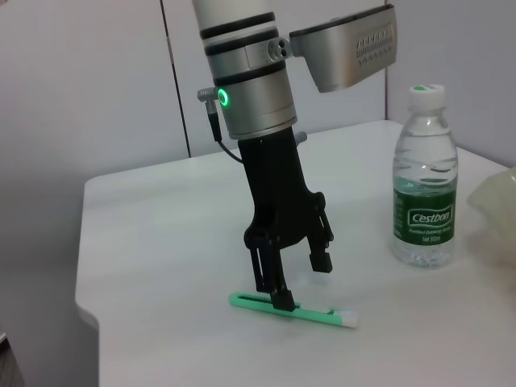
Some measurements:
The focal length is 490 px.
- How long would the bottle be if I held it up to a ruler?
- Roughly 178 millimeters
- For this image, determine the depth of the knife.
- Roughly 421 millimeters
